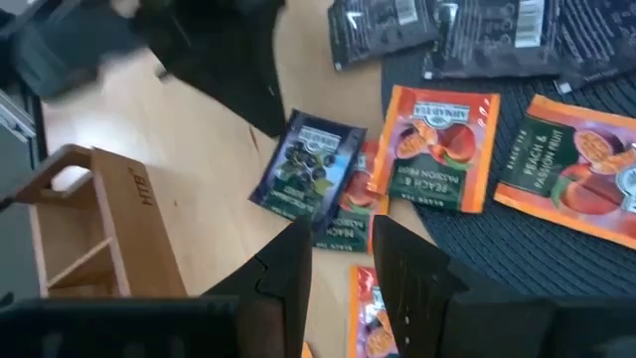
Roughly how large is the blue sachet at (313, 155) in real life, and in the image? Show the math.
Real size ~ 7.4 cm
Edges: (286, 217), (329, 120)
Size in pixels = sqrt((329 - 286)**2 + (217 - 120)**2) = 106 px
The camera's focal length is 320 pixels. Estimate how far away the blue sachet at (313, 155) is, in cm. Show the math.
Depth = focal length * real size / size in pixels = 320 * 7.4 / 106 = 22.3 cm
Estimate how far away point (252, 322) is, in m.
0.038
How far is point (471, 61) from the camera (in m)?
0.206
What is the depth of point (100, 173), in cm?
24.5
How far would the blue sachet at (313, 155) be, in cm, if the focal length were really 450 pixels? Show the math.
Depth = focal length * real size / size in pixels = 450 * 7.4 / 106 = 31.4 cm
